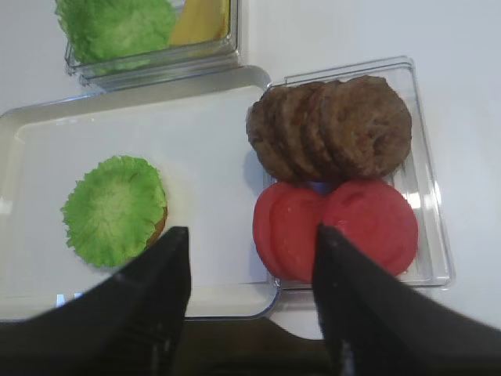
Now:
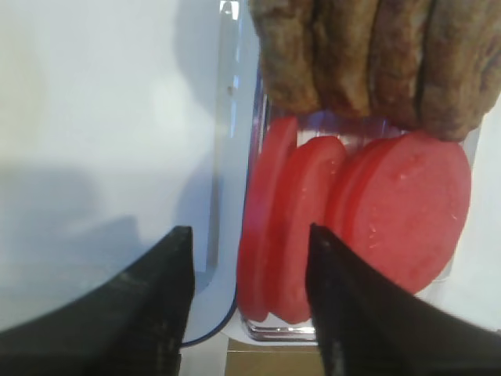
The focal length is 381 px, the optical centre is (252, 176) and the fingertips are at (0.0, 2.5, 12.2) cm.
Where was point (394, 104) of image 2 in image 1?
[324, 165]
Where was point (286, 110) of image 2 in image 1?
[277, 178]
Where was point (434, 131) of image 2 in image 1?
[352, 174]
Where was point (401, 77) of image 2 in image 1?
[316, 152]
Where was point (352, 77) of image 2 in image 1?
[299, 158]
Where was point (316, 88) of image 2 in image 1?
[289, 167]
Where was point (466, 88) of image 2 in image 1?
[350, 150]
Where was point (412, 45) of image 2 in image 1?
[315, 139]
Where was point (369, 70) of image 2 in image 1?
[306, 154]
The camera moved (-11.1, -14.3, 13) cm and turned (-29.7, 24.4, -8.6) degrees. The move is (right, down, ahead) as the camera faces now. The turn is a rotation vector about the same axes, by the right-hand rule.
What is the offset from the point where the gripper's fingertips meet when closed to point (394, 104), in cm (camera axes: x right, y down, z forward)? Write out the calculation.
Same point in image 1: (324, 165)
Lens distortion: small
Without the rotation = (324, 165) rotated by (29.7, -24.4, 8.6) degrees = (172, -60)
Disparity in x = 172 - 394 = -222 px
Pixels from centre = 172 - 252 = -80 px
Depth = (focal length × move right - pixels from centre × move ahead) / disparity = (381 × (-11.1) - (-80) × 13) / (-222) = (-4229.1 - (-1040)) / (-222) = -3189.1 / (-222) = 14.4 cm
Right of the camera = (x - centre x) × depth / focal length = (394 - 252) × 14.4 / 381 = 5.4 cm
Down from the camera = (y - centre y) × depth / focal length = (104 - 176) × 14.4 / 381 = -2.7 cm
Offset = (right, down, depth) - fingertips = (5.4, -2.7, 14.4) - (0.0, 2.5, 12.2) = (5.4, -5.2, 2.2) cm
Between the fingers? no
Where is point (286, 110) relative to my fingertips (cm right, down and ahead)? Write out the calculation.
Same point in image 1: (277, 178)
Lens distortion: small
Without the rotation = (277, 178) rotated by (29.7, -24.4, 8.6) degrees = (113, -59)
Disparity in x = 113 - 286 = -173 px
Pixels from centre = 113 - 252 = -139 px
Depth = (focal length × move right - pixels from centre × move ahead) / disparity = (381 × (-11.1) - (-139) × 13) / (-173) = (-4229.1 - (-1807)) / (-173) = -2422.1 / (-173) = 14.0 cm
Right of the camera = (x - centre x) × depth / focal length = (286 - 252) × 14.0 / 381 = 1.2 cm
Down from the camera = (y - centre y) × depth / focal length = (110 - 176) × 14.0 / 381 = -2.4 cm
Offset = (right, down, depth) - fingertips = (1.2, -2.4, 14.0) - (0.0, 2.5, 12.2) = (1.2, -4.9, 1.8) cm
Between the fingers? no
